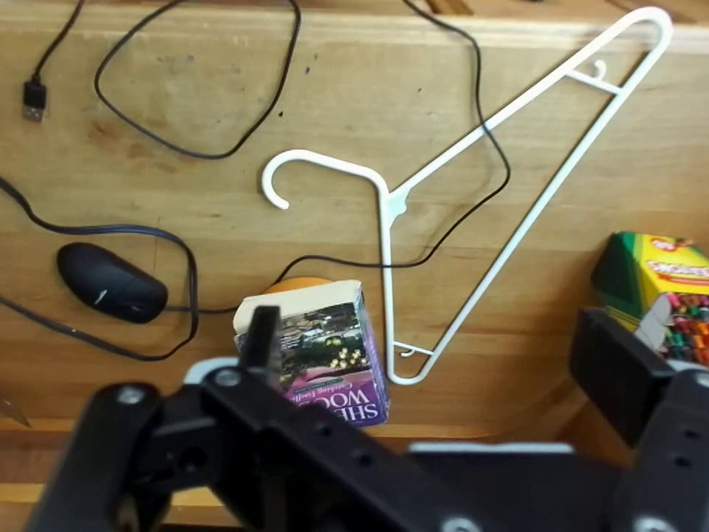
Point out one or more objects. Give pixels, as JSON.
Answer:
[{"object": "hanger", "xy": [395, 207]}, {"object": "thin dark cable", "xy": [508, 171]}]

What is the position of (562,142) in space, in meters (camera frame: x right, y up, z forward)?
(0.175, 0.104, 0.469)

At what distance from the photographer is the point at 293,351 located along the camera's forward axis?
46.0 cm

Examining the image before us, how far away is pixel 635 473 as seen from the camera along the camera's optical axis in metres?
0.082

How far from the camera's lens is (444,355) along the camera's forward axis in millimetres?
590

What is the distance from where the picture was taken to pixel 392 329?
1.822ft

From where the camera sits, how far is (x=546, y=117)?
0.454 metres

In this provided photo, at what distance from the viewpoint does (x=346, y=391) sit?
1.627 ft

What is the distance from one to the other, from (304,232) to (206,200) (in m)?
0.091

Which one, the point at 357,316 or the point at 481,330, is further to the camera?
the point at 481,330

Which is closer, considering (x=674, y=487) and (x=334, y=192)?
(x=674, y=487)

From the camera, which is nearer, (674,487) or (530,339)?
(674,487)

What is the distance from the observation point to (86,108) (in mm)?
418

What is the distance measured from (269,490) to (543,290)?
1.651 feet

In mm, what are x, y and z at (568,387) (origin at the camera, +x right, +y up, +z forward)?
(236, -135, 617)

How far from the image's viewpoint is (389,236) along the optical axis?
1.619 ft

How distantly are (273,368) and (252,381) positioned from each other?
0.020 metres

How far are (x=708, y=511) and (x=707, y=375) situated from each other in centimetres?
5.4
